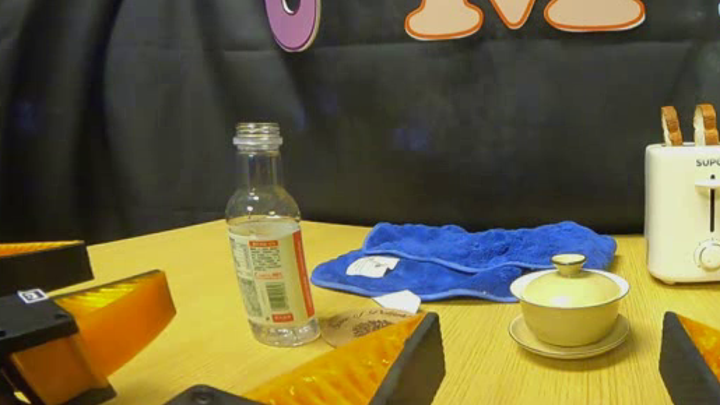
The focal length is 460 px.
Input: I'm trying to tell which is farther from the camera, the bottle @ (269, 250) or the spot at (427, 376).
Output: The bottle @ (269, 250)
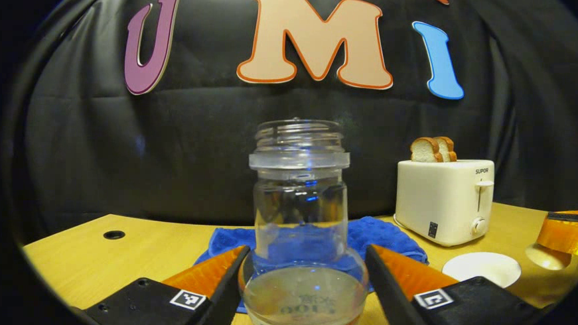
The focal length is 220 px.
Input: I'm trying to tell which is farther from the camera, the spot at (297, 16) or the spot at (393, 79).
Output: The spot at (393, 79)
